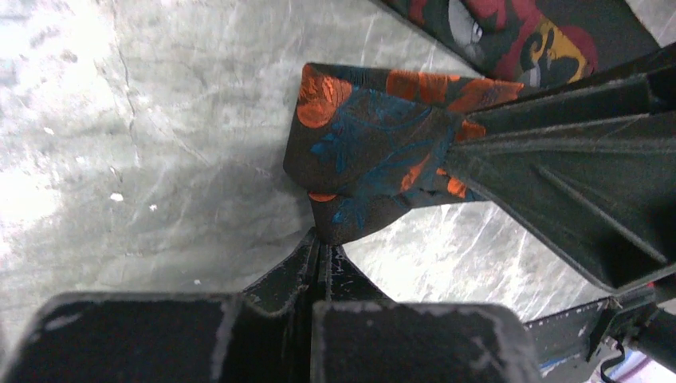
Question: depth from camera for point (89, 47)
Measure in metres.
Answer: 0.094 m

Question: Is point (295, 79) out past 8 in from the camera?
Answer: No

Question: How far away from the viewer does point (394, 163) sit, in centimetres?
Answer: 11.9 cm

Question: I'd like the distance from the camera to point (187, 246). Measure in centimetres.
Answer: 12.8 cm

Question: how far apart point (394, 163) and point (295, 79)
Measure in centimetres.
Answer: 4.6 cm

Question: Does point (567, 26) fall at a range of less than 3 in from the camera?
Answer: No

